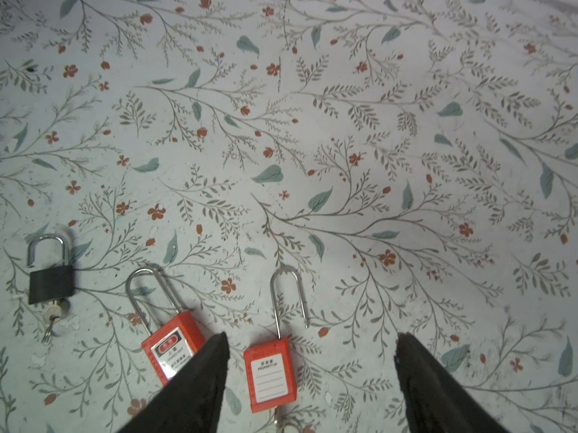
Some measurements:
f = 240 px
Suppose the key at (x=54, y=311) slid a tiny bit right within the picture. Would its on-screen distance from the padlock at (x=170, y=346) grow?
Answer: no
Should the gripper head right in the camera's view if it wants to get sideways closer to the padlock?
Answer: no
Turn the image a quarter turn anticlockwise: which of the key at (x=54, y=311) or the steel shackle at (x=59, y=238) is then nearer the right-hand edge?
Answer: the key
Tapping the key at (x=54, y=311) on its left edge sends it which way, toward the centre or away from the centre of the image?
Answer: toward the centre
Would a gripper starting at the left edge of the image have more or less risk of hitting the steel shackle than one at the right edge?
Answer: more
